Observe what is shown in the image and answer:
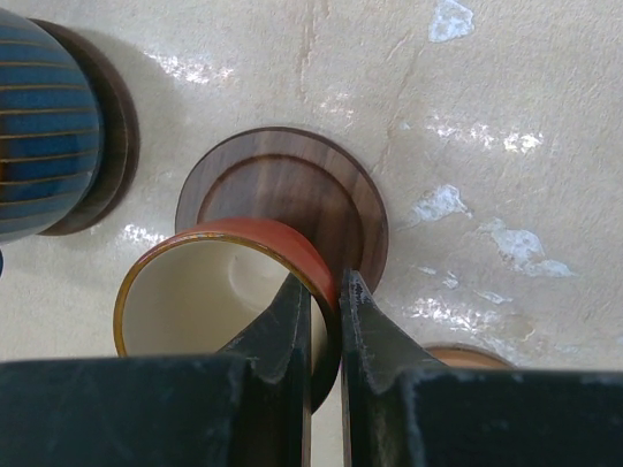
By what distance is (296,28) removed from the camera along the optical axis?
0.567 ft

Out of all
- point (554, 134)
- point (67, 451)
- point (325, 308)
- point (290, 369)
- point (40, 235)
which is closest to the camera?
point (67, 451)

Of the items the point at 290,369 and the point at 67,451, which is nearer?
the point at 67,451

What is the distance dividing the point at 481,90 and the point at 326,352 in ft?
0.374

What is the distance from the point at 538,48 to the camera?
161 mm

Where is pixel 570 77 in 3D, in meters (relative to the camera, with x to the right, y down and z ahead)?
(0.096, -0.058, 0.162)

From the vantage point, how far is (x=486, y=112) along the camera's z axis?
6.66 inches

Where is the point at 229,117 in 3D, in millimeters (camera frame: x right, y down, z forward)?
(-33, -47, 185)

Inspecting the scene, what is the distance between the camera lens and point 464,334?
0.192 meters

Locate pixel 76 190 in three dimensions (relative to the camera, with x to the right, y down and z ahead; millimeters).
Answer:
(-85, -16, 167)

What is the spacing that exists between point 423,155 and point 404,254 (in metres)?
0.041

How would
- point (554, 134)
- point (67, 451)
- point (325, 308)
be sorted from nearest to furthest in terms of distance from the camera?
point (67, 451)
point (325, 308)
point (554, 134)

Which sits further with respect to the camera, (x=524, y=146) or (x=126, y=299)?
(x=524, y=146)

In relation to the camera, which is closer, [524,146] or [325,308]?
[325,308]

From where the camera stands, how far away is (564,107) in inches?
6.47

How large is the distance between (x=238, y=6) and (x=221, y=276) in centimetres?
10.4

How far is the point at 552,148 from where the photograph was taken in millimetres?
169

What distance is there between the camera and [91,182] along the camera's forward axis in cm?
17.6

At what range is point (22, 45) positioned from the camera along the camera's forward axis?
0.143 m

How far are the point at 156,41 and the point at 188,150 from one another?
44 millimetres

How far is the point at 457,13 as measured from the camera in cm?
16.3

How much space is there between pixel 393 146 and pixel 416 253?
0.045 metres

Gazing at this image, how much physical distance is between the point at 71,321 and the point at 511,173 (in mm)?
210
